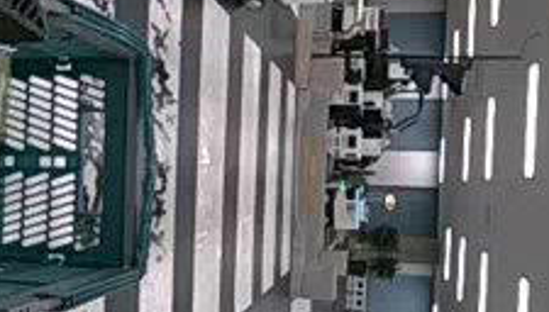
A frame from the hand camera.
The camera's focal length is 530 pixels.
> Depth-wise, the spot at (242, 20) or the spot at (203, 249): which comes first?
spot at (203, 249)
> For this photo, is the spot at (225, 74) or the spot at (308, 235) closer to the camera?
spot at (225, 74)
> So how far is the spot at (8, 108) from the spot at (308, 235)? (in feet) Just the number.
21.4
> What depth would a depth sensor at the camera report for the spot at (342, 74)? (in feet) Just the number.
22.2
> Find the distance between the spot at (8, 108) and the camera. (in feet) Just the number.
1.6
